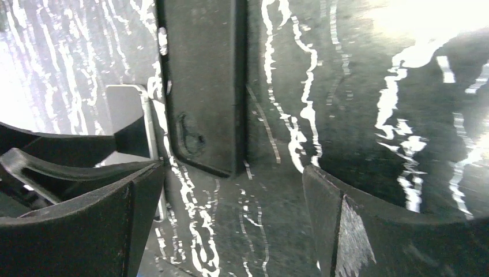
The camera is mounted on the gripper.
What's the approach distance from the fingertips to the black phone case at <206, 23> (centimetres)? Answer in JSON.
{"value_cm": 8.7}

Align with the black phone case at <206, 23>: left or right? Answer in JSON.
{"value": "left"}

